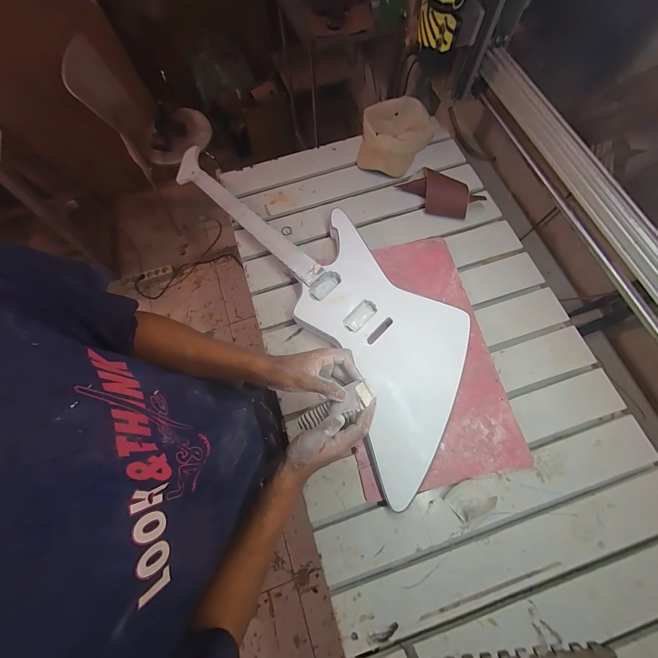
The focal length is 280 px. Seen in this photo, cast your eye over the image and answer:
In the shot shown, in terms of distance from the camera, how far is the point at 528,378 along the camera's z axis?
2.006 ft

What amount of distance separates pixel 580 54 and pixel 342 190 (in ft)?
3.10

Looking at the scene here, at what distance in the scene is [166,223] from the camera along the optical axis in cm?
173.3

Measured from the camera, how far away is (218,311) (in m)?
1.55

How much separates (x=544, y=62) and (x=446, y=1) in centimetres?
72.8

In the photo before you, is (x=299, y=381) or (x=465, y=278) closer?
(x=299, y=381)

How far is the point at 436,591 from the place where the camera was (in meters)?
0.50

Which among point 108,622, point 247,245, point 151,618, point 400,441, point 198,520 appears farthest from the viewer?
point 247,245

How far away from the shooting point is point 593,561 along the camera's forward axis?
49.9cm

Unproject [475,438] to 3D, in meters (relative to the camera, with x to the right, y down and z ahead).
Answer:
(0.297, 0.221, 0.568)

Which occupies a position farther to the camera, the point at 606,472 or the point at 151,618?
the point at 606,472

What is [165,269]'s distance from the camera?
1.59m

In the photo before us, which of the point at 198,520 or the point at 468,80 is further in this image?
the point at 468,80

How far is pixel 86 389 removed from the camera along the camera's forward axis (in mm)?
228

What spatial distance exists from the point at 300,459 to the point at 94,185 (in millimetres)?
2085

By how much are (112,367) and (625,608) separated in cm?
85.0

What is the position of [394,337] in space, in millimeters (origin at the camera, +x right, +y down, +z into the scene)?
(139, 18, 595)

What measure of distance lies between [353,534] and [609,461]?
527 mm

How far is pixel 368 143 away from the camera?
2.615ft

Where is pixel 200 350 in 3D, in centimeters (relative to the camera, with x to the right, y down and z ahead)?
(-18.4, 3.0, 40.1)

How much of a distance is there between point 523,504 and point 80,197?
242.8 centimetres

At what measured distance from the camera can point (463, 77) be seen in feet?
2.23

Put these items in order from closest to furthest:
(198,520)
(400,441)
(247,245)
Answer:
(198,520), (400,441), (247,245)
